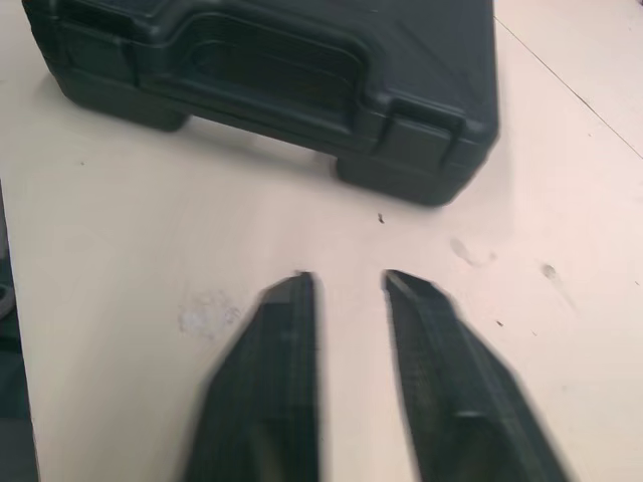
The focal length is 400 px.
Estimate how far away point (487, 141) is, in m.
0.186
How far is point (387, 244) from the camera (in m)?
0.204
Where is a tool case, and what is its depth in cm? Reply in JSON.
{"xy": [378, 84], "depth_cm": 17.7}
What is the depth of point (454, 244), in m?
0.213
